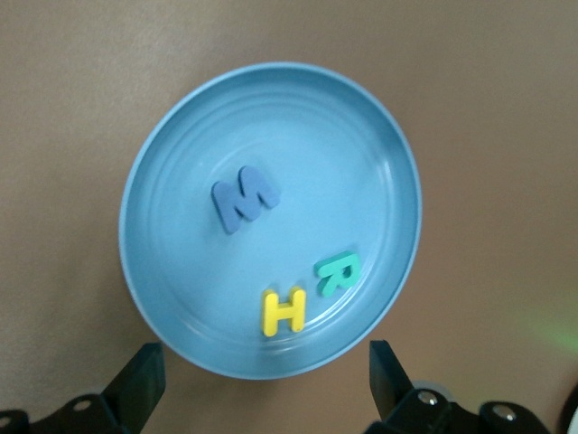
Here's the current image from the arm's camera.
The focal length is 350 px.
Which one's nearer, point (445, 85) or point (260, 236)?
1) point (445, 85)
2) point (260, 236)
2
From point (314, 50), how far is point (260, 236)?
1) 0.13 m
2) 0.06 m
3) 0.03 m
1
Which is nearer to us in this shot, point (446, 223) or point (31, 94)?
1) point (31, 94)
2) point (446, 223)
1
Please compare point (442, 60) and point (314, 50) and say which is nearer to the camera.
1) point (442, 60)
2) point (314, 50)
2
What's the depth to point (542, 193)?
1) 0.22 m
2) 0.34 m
2
